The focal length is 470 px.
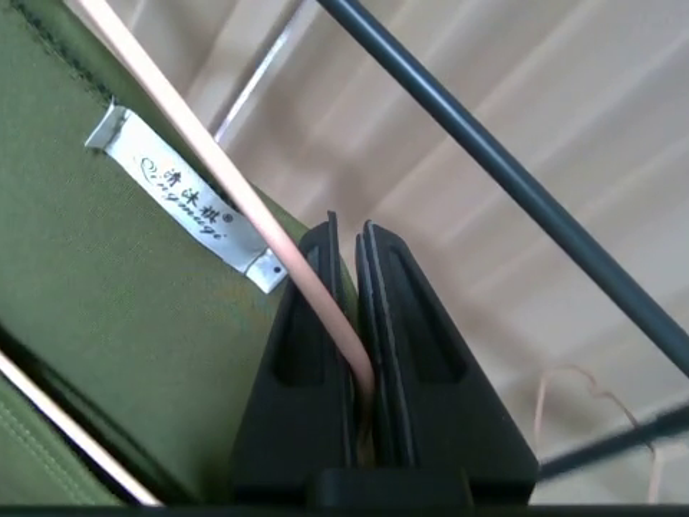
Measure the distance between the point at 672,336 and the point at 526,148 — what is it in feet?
1.018

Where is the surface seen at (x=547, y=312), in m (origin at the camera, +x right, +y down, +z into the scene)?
(0.287, 0.076, 0.681)

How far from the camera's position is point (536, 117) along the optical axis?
565mm

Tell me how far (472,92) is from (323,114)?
20.1 cm

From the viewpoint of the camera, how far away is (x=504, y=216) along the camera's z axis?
0.641m

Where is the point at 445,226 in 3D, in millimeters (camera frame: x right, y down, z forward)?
(143, -46, 676)

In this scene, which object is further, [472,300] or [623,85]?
[472,300]

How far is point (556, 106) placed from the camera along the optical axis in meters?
0.551

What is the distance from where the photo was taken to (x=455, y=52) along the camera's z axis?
563 mm

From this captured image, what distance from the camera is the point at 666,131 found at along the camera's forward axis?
20.51 inches

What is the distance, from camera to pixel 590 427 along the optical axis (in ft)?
2.443

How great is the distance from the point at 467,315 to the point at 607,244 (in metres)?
0.219

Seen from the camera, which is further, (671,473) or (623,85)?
(671,473)

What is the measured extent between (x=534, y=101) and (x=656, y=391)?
1.498 feet

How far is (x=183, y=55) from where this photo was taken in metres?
0.678

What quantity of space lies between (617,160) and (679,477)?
53.0cm

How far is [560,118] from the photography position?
0.556 meters

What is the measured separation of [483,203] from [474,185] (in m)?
0.027

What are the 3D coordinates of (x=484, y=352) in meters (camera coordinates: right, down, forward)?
(0.222, 0.149, 0.759)

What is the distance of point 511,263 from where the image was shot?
0.668 metres

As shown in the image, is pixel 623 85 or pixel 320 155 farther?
pixel 320 155
